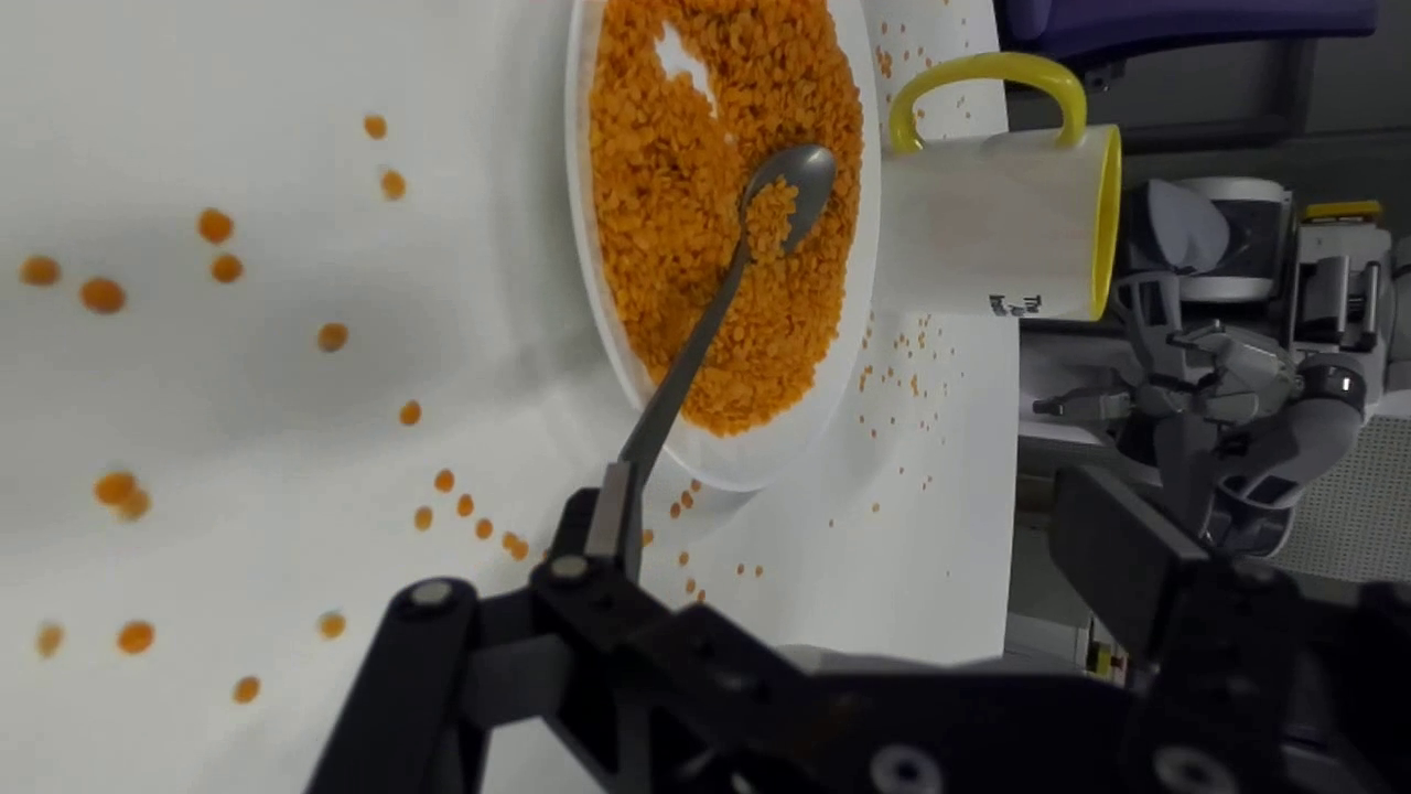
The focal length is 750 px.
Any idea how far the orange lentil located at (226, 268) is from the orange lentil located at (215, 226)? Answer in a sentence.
I get 6 mm.

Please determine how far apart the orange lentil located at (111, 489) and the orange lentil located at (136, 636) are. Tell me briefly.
About 22 mm, straight-line.

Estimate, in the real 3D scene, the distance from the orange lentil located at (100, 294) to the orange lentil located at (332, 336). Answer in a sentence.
That's roughly 33 mm.

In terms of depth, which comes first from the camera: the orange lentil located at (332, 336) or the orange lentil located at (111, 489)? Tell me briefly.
Should be the orange lentil located at (111, 489).

